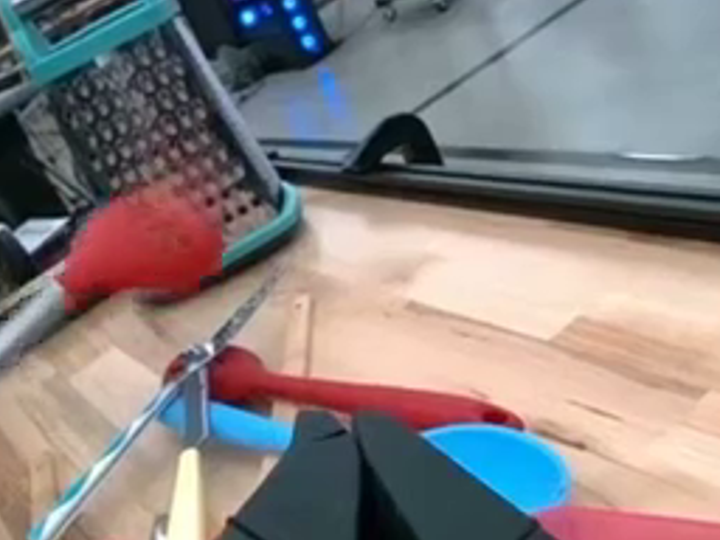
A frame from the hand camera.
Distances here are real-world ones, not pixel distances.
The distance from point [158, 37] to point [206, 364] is 25.6 cm.
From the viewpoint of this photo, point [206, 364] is 53.6 cm away.
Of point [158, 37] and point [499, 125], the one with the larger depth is point [499, 125].
